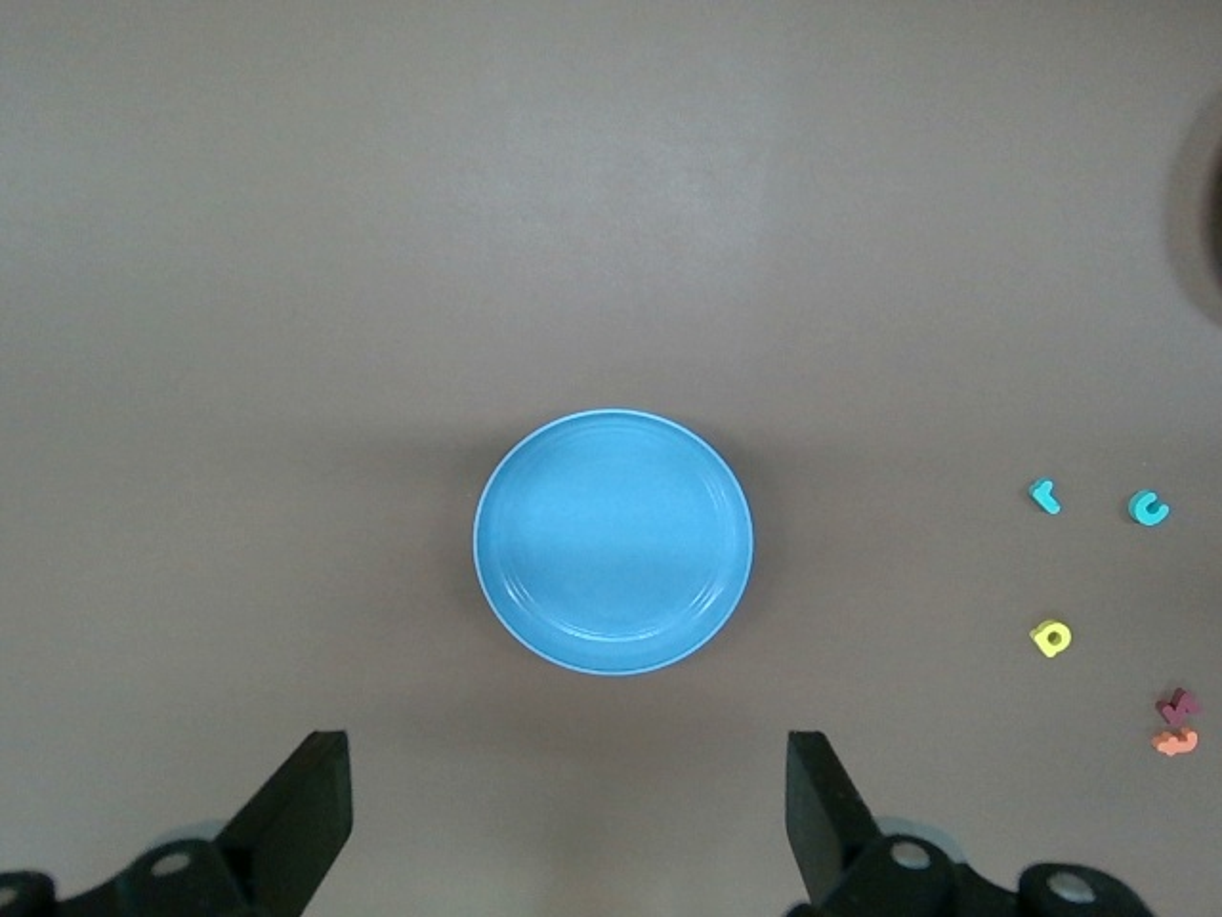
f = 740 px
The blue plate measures 7.7 inches across.
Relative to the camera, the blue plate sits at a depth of 21.3 inches.
